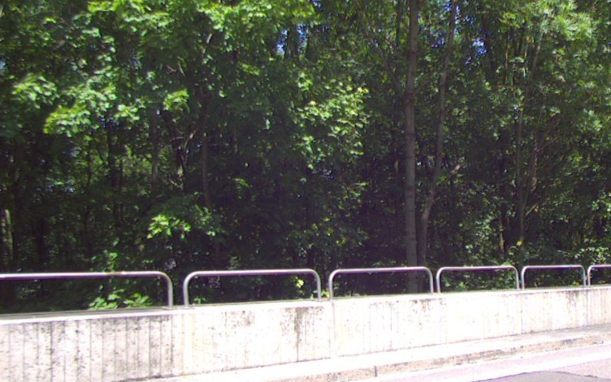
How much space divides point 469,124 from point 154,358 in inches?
573

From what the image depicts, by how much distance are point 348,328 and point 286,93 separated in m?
5.84

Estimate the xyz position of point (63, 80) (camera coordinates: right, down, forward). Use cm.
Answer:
(-366, -160, 1125)

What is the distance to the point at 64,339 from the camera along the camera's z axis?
274 inches

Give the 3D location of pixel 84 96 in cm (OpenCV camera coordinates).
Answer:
(-310, -128, 1043)

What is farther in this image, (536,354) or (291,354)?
(536,354)

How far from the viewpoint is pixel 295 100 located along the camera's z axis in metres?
13.5

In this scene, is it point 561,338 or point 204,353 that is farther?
point 561,338

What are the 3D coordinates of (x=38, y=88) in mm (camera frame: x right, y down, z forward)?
(-3698, -1351, 10329)

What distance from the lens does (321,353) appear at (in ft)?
28.9

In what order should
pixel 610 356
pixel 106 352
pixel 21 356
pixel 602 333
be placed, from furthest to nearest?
pixel 602 333 → pixel 610 356 → pixel 106 352 → pixel 21 356

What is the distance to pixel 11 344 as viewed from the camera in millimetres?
6651

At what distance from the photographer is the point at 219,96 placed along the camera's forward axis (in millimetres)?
13126

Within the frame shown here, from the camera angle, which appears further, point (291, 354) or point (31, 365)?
point (291, 354)

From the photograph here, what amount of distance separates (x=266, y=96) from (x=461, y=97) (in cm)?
611

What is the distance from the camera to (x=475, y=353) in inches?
374

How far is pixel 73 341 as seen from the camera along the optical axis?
7.00 metres

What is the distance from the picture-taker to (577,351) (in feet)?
33.2

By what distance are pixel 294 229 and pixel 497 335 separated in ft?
14.4

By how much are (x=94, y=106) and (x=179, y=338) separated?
13.8 feet

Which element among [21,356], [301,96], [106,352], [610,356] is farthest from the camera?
[301,96]

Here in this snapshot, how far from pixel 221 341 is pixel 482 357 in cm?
381

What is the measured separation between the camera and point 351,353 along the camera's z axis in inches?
357
